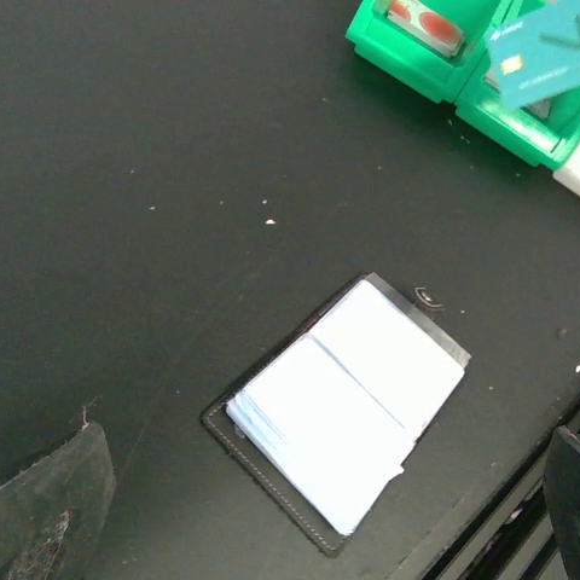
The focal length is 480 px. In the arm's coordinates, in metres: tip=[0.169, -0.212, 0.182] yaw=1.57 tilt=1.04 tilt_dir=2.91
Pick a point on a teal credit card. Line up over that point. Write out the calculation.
Teal credit card: pixel (568, 42)
Going straight down, the gripper lands at: (205, 529)
Offset right in the image ~ 0.154 m
Offset up in the image ~ 0.253 m
Image right, in the arm's axes = (cos(yaw), sin(yaw)) = (cos(1.57), sin(1.57)) = (0.001, 1.000)
Image up, in the arm's axes = (-sin(yaw), cos(yaw)) = (-1.000, 0.001)
Move = offset right * image right + offset up * image up = 0.154 * (0.001, 1.000) + 0.253 * (-1.000, 0.001) = (-0.253, 0.154) m
Goal = tip + move = (0.169, -0.212) + (-0.253, 0.154) = (-0.084, -0.058) m
Length of the move = sqrt((-0.253)**2 + 0.154**2) = 0.296 m
Lined up already (within 0.02 m)? 0.296 >= 0.02, so no
